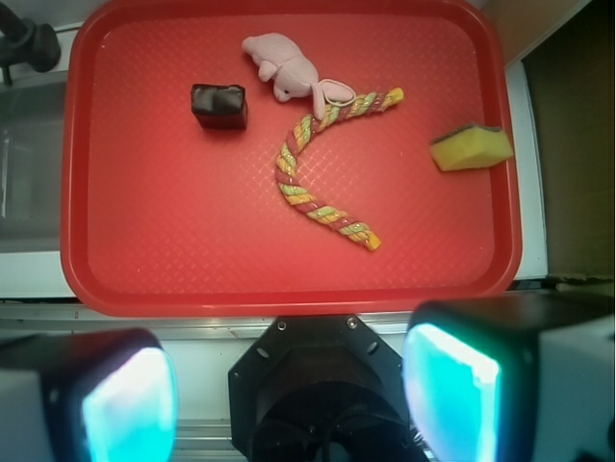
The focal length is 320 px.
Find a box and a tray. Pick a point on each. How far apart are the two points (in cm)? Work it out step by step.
Box: at (219, 105), depth ≈ 24.3 cm
Tray: at (174, 241), depth ≈ 28.1 cm
Gap across the image ≈ 11.6 cm
Depth gap = 28.1 - 24.3 = 3.8 cm
Total distance = sqrt(gap across the image^2 + depth gap^2) = sqrt(11.6^2 + 3.8^2) = 12.2 cm
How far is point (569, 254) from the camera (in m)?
0.278
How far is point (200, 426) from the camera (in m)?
0.280
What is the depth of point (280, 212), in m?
0.284
